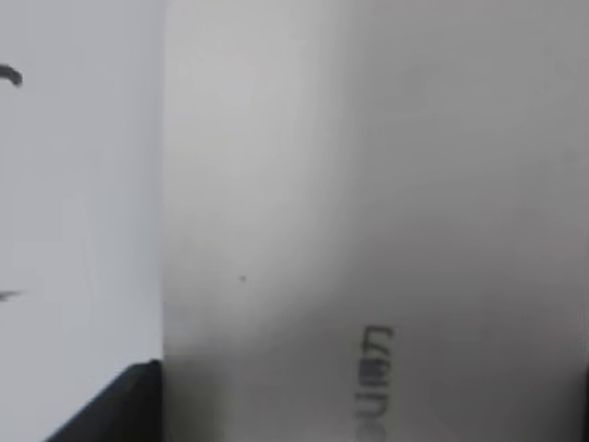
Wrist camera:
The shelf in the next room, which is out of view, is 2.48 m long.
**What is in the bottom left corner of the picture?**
It is a blurry dark shape, probably part of the gripper.

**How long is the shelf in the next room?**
2.48 m

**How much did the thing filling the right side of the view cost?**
The photo can't tell.

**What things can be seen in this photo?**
A large grey object with dark printing, a pale surface with dark marks, and dark shapes at the lower edges.

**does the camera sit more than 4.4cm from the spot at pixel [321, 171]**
yes

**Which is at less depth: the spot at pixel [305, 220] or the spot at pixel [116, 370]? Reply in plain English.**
The spot at pixel [305, 220] is nearer the lens.

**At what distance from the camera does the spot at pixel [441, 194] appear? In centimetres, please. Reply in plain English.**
Maybe 10.4cm.

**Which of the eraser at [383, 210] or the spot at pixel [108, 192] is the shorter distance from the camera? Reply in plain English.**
The eraser at [383, 210] is nearer the lens.

